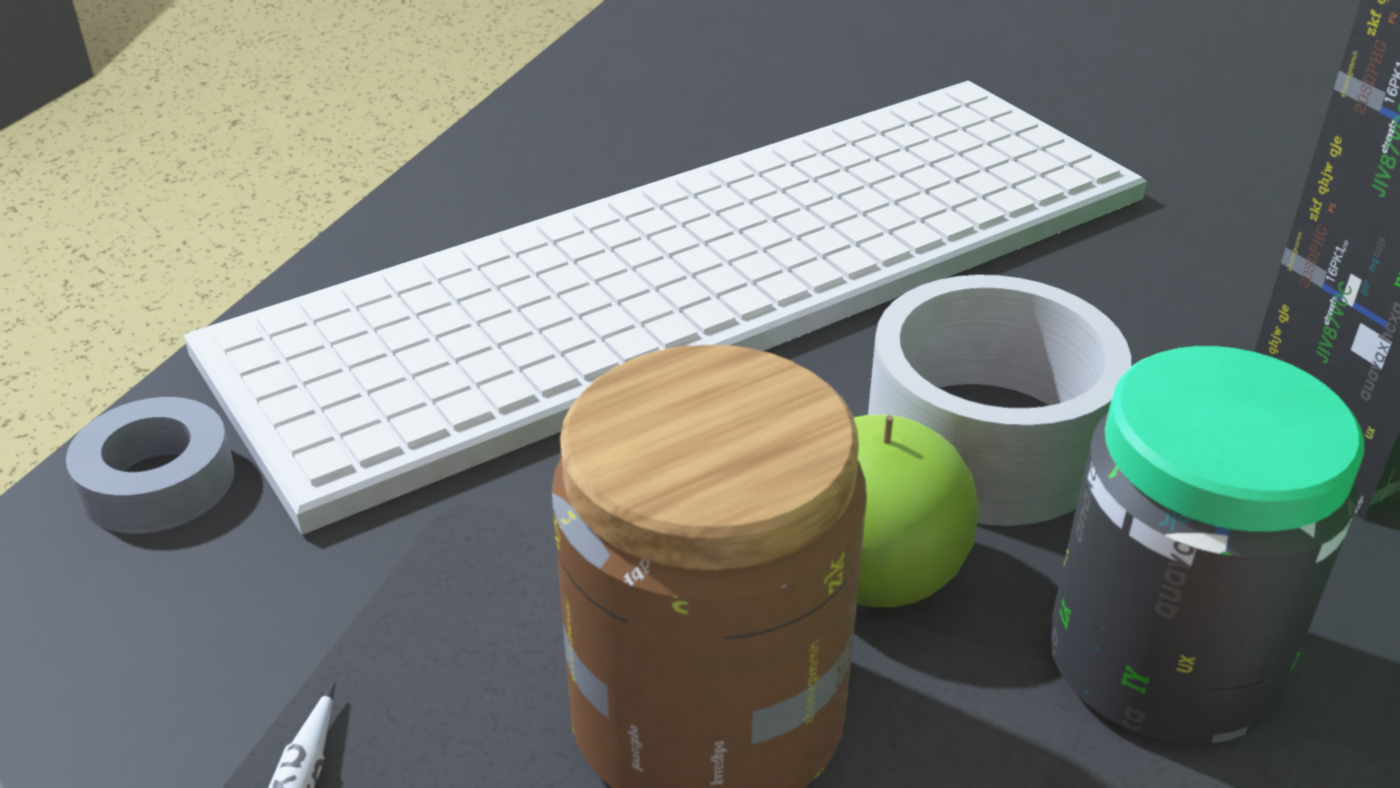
What's the depth to pixel (1229, 339)?
0.613 meters
Identify whichever of the jar at (1203, 541) and pixel (387, 167) lies farther from the camera.
pixel (387, 167)
camera distance: the keyboard at (633, 286) less than pixel (1367, 84)?
no
I'm wondering how far the keyboard at (633, 286) is from the jar at (1203, 541).
0.293 meters
